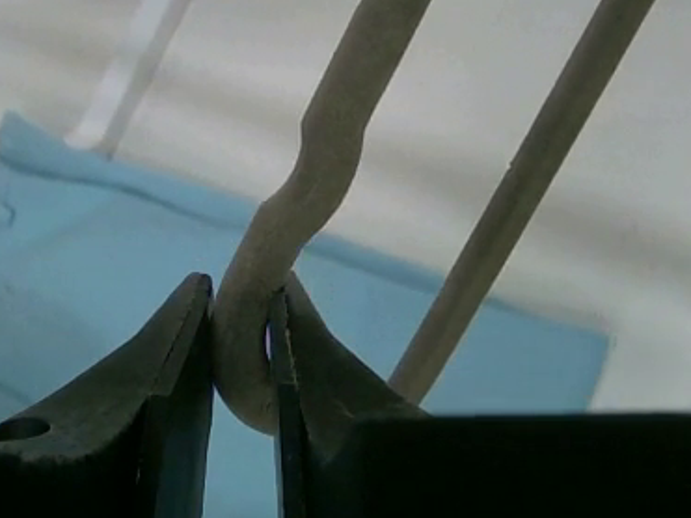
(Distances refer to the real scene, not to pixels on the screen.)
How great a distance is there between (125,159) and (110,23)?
136 millimetres

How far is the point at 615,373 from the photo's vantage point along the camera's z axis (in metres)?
0.375

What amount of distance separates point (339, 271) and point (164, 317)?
32.7 centimetres

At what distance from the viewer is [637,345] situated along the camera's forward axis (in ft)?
1.225

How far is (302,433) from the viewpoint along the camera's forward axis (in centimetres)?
7.4

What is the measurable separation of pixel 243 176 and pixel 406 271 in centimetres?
14.0

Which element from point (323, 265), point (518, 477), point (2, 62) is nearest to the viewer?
point (518, 477)

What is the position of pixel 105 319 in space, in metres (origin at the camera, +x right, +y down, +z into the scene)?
(-0.164, 0.041, 0.494)

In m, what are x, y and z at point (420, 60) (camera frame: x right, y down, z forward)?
(0.047, -0.126, 0.466)

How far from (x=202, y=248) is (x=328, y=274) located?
0.098m

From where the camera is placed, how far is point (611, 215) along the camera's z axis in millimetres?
394

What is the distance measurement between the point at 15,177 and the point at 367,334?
33.5 centimetres

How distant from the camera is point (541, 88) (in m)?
0.429

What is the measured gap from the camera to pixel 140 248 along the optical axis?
506 millimetres

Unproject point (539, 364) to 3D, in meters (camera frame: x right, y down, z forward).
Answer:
(0.094, 0.051, 0.379)

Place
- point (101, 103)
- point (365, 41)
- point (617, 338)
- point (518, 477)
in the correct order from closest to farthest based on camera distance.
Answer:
1. point (518, 477)
2. point (365, 41)
3. point (617, 338)
4. point (101, 103)

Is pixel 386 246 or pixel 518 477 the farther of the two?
pixel 386 246

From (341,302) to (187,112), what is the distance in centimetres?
20.3

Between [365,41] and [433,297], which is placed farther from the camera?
[433,297]

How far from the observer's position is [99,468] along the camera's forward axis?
2.12 inches

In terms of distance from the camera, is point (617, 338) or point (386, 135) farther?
point (386, 135)

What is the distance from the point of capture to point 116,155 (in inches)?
21.67

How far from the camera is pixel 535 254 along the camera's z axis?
1.328 ft
